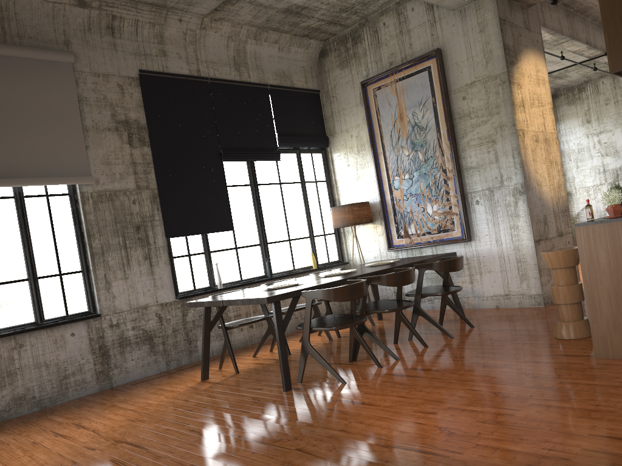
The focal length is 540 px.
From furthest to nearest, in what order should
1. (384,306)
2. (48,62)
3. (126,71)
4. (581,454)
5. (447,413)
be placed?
(126,71)
(48,62)
(384,306)
(447,413)
(581,454)

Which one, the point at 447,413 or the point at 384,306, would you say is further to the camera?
the point at 384,306

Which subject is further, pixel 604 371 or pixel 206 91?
pixel 206 91

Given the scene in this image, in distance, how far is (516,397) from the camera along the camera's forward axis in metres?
4.29

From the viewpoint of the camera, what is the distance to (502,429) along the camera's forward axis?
3697 mm

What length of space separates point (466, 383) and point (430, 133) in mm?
5107

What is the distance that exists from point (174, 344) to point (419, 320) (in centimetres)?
376

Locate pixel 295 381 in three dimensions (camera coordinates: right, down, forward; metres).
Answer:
(-0.17, 1.45, 5.93)

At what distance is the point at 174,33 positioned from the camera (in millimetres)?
8333

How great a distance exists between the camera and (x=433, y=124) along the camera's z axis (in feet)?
28.9

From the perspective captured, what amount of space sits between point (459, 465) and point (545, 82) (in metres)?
7.47

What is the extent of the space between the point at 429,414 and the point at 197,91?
6.42 meters

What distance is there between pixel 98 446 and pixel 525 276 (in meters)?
6.23

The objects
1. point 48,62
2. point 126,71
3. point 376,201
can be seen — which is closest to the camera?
point 48,62

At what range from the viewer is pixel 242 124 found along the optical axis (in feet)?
30.0

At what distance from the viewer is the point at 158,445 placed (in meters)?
4.54

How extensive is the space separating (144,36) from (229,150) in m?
2.10

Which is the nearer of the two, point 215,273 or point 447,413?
point 447,413

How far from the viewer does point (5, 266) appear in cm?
654

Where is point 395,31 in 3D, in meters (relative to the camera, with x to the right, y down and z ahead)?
(1.44, -3.72, 9.17)

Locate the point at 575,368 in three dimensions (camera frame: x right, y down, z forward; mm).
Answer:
(2354, 1048, 4792)

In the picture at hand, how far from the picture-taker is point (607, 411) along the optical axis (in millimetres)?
3717

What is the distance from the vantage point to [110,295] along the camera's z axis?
728 cm
